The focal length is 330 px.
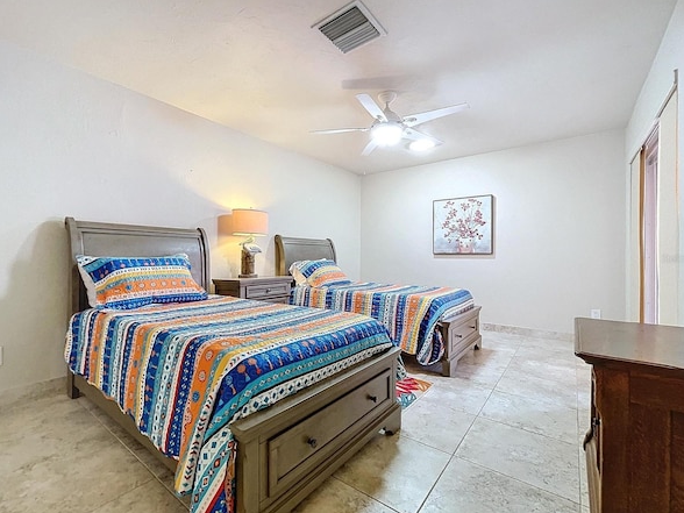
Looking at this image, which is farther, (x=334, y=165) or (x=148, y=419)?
(x=334, y=165)

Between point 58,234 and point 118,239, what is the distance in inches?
14.9

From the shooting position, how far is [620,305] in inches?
149

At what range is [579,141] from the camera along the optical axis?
396cm

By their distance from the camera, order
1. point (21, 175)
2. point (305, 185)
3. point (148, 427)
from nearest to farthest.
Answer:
point (148, 427)
point (21, 175)
point (305, 185)

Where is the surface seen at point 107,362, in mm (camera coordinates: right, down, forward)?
(-1340, 604, 1826)

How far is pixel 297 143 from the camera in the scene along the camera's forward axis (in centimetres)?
416

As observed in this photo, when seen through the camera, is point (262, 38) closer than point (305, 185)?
Yes

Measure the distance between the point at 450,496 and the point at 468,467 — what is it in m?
0.26

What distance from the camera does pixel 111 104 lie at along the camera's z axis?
2.71 m

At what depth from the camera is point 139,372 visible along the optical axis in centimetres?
156

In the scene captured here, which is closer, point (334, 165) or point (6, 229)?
point (6, 229)

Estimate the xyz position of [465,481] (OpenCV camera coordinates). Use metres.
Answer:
(0.59, 1.07, 1.57)

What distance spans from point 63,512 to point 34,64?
2.84m

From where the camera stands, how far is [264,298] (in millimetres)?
3521

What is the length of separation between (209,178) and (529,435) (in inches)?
138

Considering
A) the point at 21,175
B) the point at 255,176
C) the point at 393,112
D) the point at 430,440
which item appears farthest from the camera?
the point at 255,176

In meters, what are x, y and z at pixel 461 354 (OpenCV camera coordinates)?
(1.11, 0.92, 3.10)

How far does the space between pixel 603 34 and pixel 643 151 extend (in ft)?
4.30

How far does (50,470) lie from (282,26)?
8.89 feet

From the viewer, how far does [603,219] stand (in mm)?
3861

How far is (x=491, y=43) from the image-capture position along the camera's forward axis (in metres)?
2.20

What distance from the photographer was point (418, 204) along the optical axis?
5.16 metres
